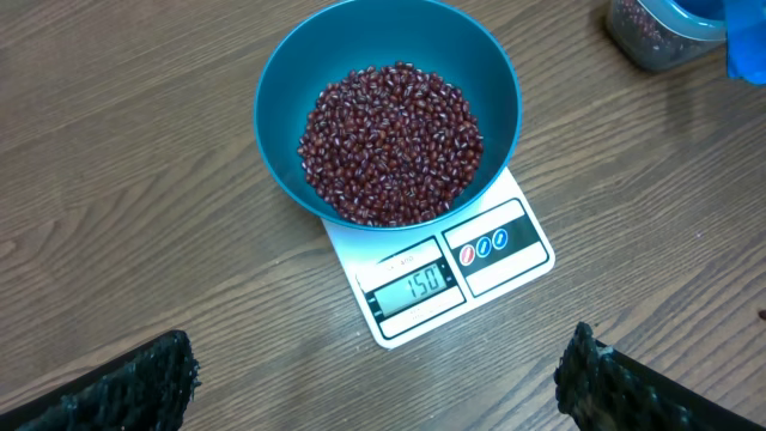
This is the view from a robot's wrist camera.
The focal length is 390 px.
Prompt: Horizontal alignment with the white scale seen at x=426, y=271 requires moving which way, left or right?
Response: Confirmed: right.

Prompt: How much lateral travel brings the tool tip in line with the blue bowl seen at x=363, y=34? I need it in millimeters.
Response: Estimate: 16 mm left.

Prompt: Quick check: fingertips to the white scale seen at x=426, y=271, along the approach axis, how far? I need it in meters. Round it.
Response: I'd say 0.18 m.

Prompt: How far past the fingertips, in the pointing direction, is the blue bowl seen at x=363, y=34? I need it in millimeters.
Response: The blue bowl seen at x=363, y=34: 247 mm.

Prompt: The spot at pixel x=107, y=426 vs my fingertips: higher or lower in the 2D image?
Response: In the 2D image, the spot at pixel x=107, y=426 appears lower than the fingertips.

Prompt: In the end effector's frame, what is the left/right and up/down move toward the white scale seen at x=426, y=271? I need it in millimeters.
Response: Go 32 mm right and 95 mm down.

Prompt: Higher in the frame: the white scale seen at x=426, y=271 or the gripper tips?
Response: The white scale seen at x=426, y=271 is higher in the frame.

